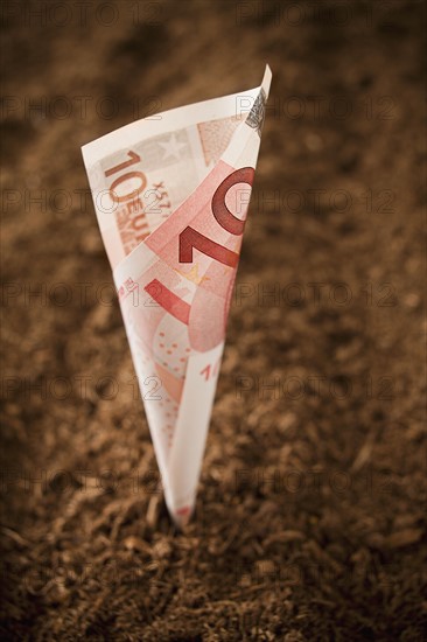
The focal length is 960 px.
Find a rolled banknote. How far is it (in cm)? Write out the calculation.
Pixel: (176, 262)
Edges: (176, 524), (183, 107)
Size in the image = sqrt((183 - 176)^2 + (524 - 107)^2) = 417 px
Real size ≈ 9.8 cm
Distance from the camera = focal length * real size / size in the image = 960 * 9.8 / 417 = 22.6 cm
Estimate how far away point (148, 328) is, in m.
0.239
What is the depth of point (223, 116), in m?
0.215
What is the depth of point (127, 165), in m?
0.220
